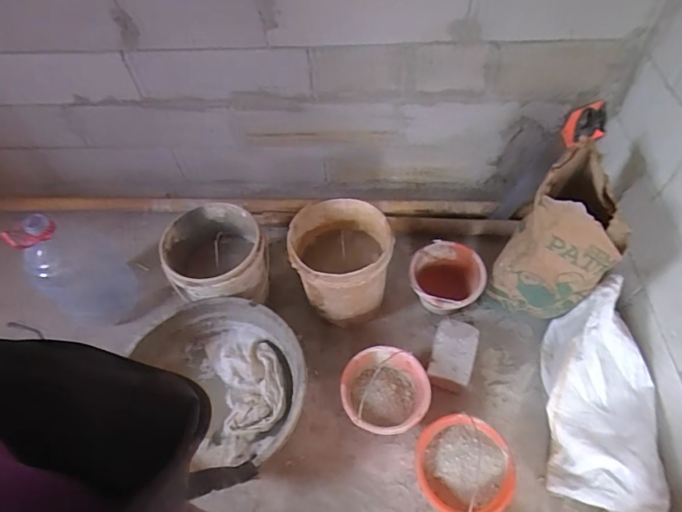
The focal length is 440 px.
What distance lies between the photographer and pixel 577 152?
1.03m

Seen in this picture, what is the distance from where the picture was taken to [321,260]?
1366 millimetres

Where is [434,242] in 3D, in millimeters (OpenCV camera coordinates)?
(286, -40, 1352)

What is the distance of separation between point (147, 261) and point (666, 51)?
1.61 meters

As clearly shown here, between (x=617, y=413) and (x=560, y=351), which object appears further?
(x=560, y=351)

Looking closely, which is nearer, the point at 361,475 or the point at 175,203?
the point at 361,475

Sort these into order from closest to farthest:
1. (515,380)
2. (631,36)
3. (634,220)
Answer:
1. (631,36)
2. (634,220)
3. (515,380)

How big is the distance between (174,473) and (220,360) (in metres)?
1.09

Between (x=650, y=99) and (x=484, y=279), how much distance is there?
592 mm

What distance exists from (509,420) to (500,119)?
0.85 m

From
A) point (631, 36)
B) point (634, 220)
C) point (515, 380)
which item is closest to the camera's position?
point (631, 36)

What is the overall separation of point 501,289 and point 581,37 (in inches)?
25.96

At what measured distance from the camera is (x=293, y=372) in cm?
119.9

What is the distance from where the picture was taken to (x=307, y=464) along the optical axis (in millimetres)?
1218

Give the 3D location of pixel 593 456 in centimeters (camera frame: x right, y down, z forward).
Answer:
(61.3, 48.5, 107.5)

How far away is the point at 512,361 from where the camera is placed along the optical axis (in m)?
1.31

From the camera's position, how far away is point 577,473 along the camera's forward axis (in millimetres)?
1095

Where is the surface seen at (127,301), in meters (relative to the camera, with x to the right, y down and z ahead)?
(-0.686, 0.147, 1.428)

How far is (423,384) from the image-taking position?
119.8cm

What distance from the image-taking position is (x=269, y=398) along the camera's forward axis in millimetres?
1190

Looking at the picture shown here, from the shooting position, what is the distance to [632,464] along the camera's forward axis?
1029 millimetres

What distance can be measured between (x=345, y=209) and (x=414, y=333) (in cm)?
45.2
